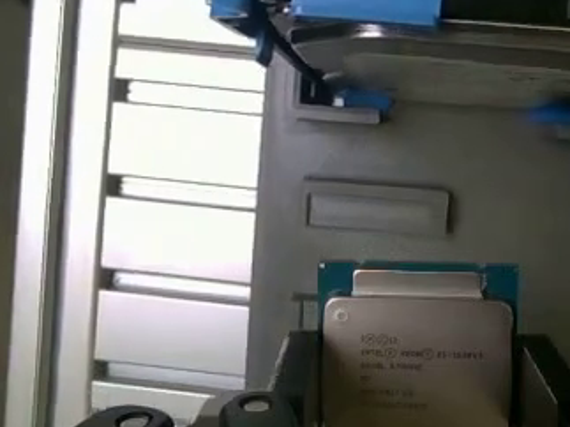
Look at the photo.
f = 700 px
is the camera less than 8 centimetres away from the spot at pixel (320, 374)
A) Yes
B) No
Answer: B
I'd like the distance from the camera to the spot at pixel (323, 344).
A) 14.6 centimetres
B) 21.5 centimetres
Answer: A
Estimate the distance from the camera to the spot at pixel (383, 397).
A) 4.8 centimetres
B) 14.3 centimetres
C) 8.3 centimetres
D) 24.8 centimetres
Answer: B
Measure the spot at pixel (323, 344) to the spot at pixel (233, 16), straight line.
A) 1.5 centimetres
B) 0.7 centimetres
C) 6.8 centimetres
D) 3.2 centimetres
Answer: C
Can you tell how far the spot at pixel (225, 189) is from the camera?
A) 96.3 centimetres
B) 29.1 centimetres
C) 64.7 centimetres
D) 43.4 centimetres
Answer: B
